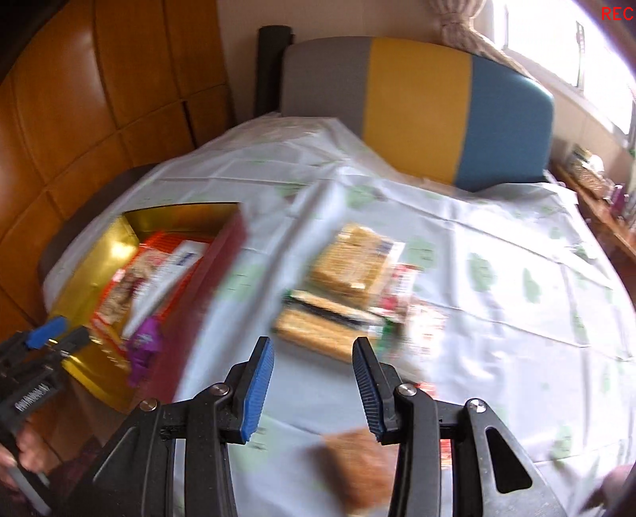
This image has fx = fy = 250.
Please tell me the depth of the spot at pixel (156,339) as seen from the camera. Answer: I'd estimate 7.7 inches.
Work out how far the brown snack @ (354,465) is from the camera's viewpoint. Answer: About 5.3 inches from the camera.
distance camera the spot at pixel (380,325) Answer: 8.7 inches or so.
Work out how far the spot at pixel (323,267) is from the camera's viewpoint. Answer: I'd say 10.1 inches.
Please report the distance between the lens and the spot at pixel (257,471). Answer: The spot at pixel (257,471) sits about 5.9 inches away.
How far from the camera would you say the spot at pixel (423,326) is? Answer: Looks like 8.6 inches.
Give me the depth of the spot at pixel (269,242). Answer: It's roughly 12.3 inches from the lens.
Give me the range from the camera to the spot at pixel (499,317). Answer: It's about 9.0 inches away.
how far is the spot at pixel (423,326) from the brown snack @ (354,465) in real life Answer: 5.7 inches or so.
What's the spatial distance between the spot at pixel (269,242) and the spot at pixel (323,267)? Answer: I'd say 3.8 inches.
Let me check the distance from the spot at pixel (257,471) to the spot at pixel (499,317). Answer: 11.9 inches or so.
